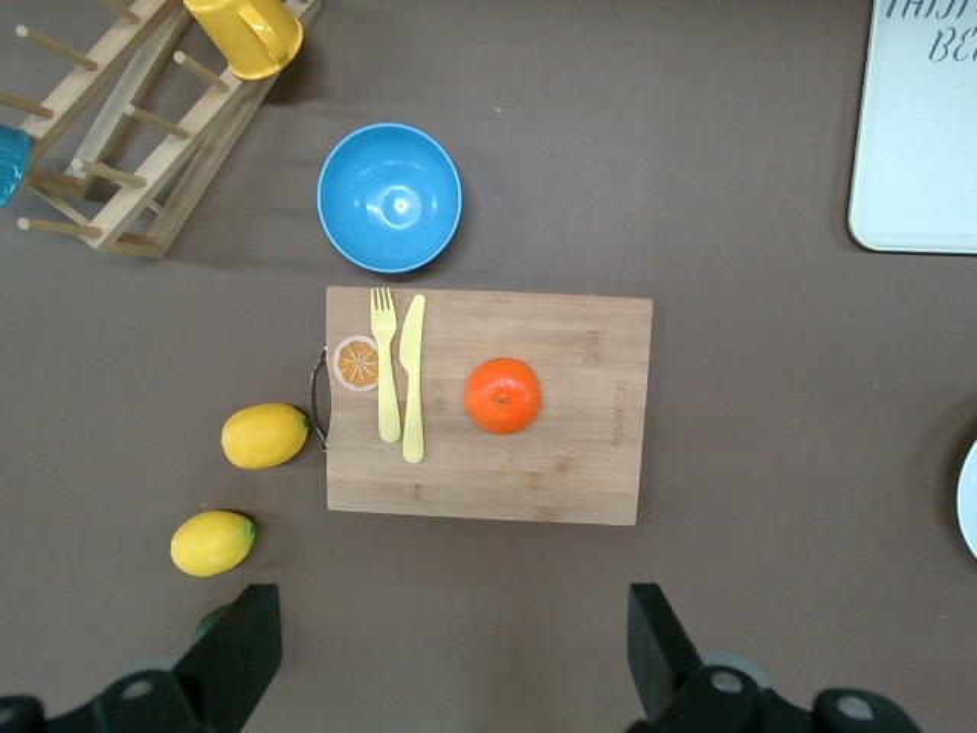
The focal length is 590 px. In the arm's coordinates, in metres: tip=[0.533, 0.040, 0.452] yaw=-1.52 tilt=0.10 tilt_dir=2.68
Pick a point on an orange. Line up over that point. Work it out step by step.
Orange: at (503, 396)
Where the gripper would land: (503, 362)
Offset right in the image ≈ 0.000 m
Offset up in the image ≈ -0.027 m
Image right, in the arm's axes = (cos(yaw), sin(yaw)) = (cos(-1.52), sin(-1.52)) = (0.051, -0.999)
Image up, in the arm's axes = (-sin(yaw), cos(yaw)) = (0.999, 0.051)
Move = offset right × image right + offset up × image up = 0.000 × (0.051, -0.999) + (-0.027) × (0.999, 0.051) = (-0.027, -0.001) m
Goal = tip + move = (0.533, 0.040) + (-0.027, -0.001) = (0.506, 0.039) m
Distance to move = √((-0.027)² + (-0.001)²) = 0.027 m
Lined up already (within 0.02 m)? 0.027 ≥ 0.02, so no
